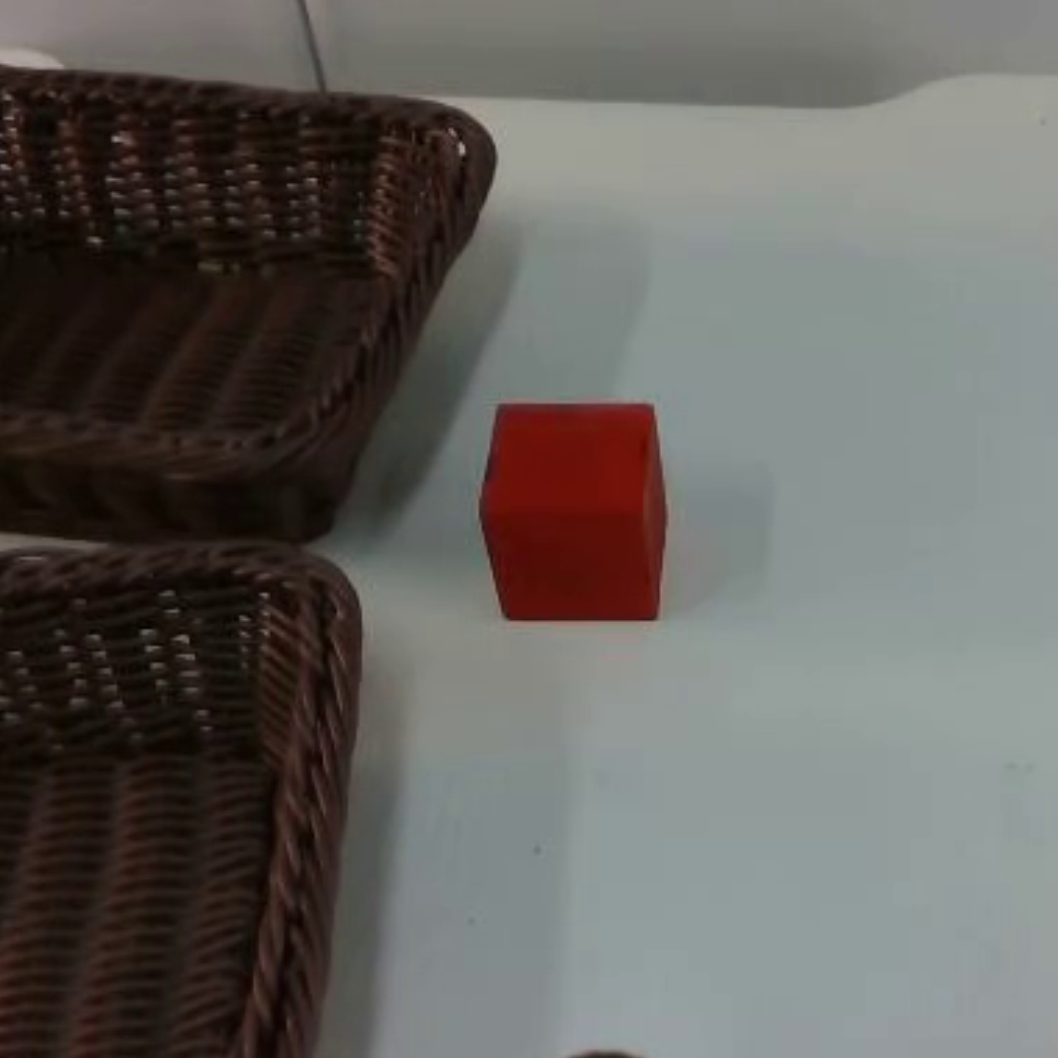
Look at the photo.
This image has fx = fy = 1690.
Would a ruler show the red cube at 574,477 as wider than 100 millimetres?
no
